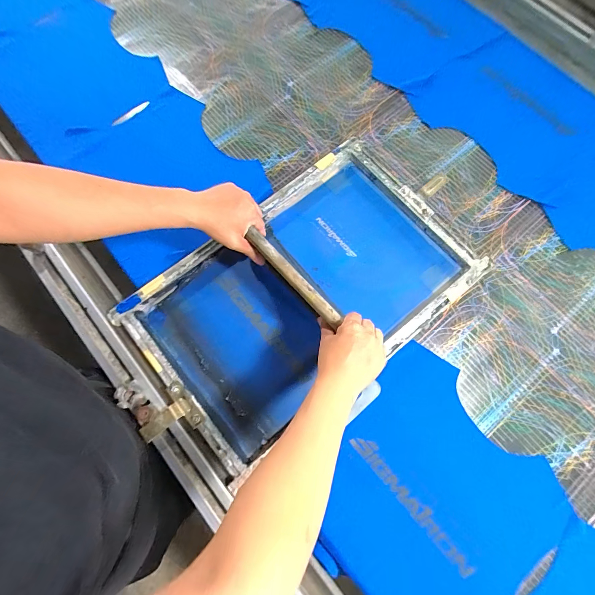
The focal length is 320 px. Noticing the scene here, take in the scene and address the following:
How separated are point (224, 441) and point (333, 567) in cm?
27.8

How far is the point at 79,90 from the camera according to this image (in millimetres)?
785

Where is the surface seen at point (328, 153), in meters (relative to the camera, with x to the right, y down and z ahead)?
(0.069, -0.320, 0.703)

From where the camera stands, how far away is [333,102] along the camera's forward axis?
772 mm

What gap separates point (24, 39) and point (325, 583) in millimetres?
1376

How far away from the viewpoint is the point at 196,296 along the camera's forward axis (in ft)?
2.068

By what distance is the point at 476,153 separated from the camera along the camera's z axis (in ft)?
2.375

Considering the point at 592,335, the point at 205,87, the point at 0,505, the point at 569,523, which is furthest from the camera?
the point at 205,87

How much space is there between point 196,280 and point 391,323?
15.43 inches

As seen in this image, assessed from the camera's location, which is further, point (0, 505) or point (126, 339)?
point (126, 339)

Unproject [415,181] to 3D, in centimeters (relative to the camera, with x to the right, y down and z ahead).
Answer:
(26.6, -26.1, 71.5)

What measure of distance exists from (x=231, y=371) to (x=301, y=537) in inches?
14.37

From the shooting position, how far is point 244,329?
2.036ft

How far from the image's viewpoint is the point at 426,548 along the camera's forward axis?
0.519 meters

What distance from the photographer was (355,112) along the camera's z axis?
761mm

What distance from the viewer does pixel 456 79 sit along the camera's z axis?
88.6 centimetres

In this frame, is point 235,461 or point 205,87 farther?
point 205,87

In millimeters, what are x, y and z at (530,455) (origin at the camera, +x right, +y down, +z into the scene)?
(411, 278, 558)

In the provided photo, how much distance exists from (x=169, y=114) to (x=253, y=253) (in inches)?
18.55

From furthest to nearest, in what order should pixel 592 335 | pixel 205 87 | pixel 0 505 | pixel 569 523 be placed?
pixel 205 87
pixel 592 335
pixel 569 523
pixel 0 505

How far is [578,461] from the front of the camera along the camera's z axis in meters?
0.555

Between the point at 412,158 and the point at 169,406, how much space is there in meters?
0.727

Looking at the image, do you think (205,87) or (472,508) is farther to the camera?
(205,87)
